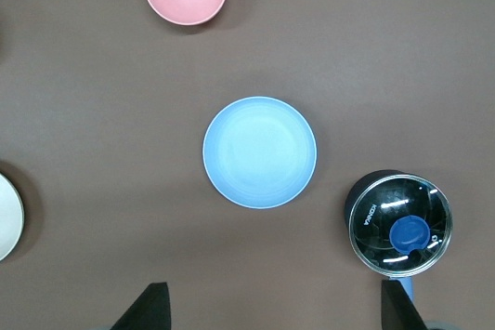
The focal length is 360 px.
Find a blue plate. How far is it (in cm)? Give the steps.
Position in the image: (258, 150)
Edges: (219, 112), (299, 193)
Span in the image = √((299 - 219)² + (193 - 112)²) = 114 px
Physical span ≈ 19.7 cm
Distance = focal length · physical span / span in the image = 360 · 19.7 / 114 = 62.2 cm
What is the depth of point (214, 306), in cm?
66.8
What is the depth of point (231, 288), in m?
0.666
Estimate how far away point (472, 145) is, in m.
0.648
